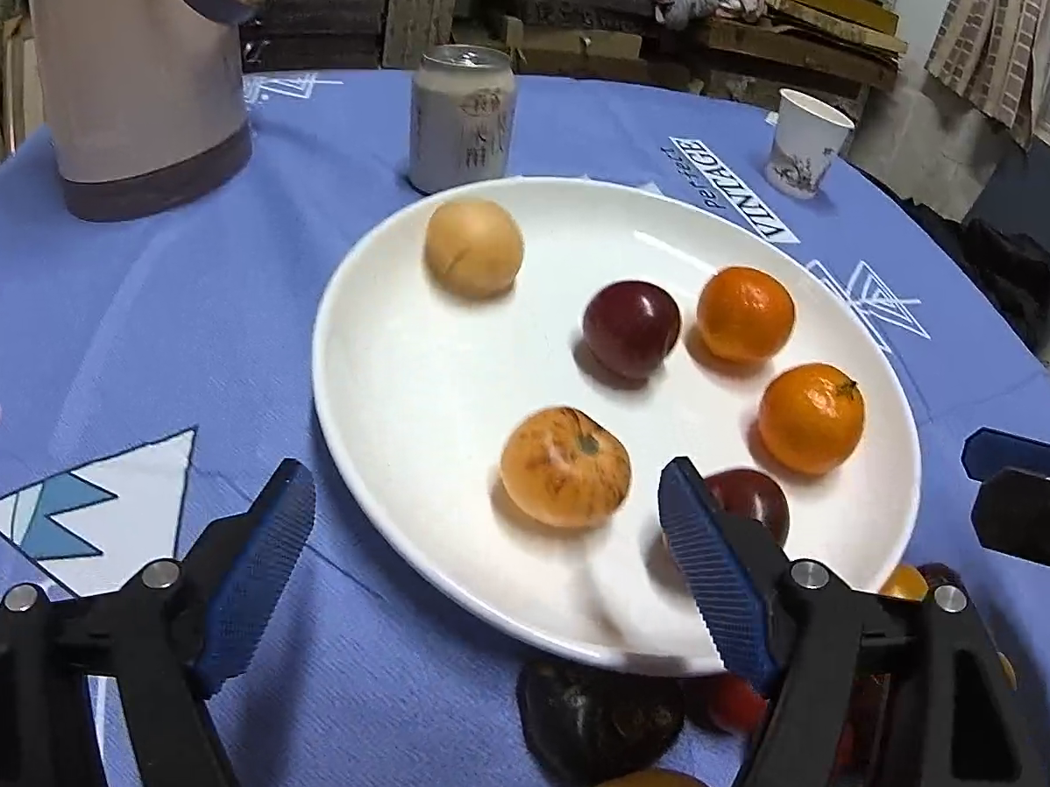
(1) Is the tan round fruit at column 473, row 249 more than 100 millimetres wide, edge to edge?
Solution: No.
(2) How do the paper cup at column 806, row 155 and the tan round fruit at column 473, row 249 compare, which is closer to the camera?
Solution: The tan round fruit.
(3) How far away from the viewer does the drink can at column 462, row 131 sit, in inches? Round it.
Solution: 12 inches.
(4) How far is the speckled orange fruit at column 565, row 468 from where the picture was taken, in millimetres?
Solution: 150 millimetres.
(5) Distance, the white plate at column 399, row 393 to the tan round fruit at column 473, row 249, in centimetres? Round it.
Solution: 8 centimetres.
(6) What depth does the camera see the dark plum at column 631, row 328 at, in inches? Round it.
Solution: 8 inches.
